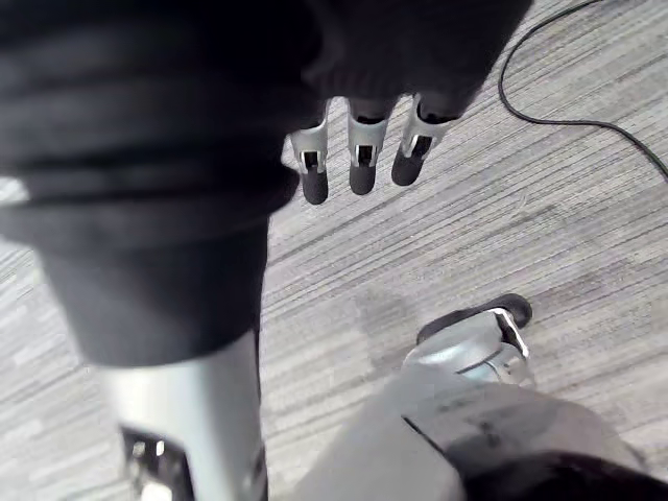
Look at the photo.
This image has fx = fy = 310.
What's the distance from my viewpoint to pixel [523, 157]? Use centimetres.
I'd say 55 centimetres.
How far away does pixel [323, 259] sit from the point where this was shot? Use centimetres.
64 centimetres or so.
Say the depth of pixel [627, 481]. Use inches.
Looks like 6 inches.
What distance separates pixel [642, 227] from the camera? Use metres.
I'd estimate 0.48 metres.
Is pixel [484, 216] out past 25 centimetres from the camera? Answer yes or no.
Yes
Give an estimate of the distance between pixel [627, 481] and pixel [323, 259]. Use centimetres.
I get 51 centimetres.
